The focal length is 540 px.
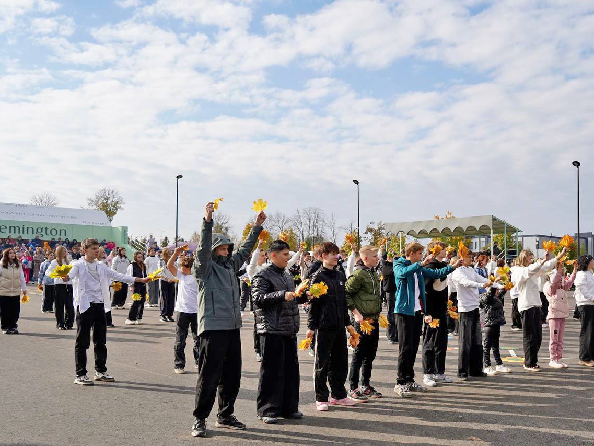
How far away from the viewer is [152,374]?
28.0ft

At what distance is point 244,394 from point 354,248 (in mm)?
2864

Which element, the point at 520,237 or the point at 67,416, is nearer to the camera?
the point at 67,416

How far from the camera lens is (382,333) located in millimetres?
14007

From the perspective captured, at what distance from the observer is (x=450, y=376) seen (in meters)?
8.56

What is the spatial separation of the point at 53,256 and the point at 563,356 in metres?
14.8

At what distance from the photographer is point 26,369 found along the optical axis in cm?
865

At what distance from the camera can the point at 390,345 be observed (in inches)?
469

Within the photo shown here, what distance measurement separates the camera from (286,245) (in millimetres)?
6308

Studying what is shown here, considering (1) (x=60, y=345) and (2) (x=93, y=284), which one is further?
(1) (x=60, y=345)

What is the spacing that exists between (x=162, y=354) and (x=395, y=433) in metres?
6.08

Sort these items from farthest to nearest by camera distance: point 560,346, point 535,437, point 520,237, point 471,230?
point 520,237, point 471,230, point 560,346, point 535,437

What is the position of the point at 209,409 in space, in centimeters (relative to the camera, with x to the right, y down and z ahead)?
(-88, 189, 550)

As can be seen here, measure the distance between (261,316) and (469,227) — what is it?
25919 mm

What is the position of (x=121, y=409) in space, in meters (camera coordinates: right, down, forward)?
(-2.06, 2.19, 6.41)

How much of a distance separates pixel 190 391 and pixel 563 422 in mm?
4627

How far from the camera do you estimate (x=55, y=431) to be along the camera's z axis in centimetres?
549

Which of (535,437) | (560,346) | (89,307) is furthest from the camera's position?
(560,346)

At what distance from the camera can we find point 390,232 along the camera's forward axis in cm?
3424

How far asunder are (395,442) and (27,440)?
11.5 ft

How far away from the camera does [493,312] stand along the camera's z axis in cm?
891

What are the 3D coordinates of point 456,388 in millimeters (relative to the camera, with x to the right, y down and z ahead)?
(2267, 2356, 7653)
